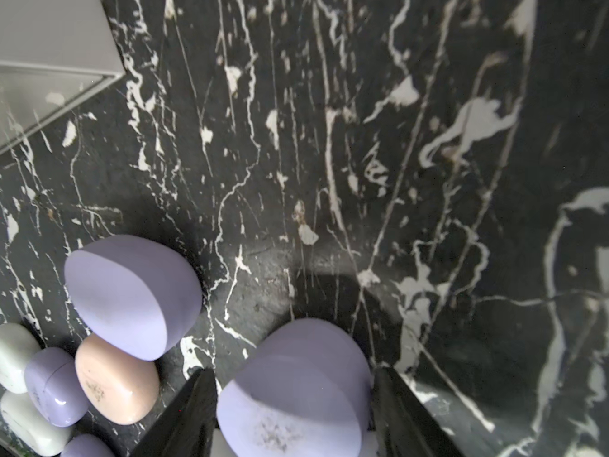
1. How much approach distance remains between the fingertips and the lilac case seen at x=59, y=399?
around 5.6 cm
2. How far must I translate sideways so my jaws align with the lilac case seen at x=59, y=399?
14.7 cm to the left
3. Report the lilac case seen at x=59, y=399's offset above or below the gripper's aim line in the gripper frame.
9.5 cm down
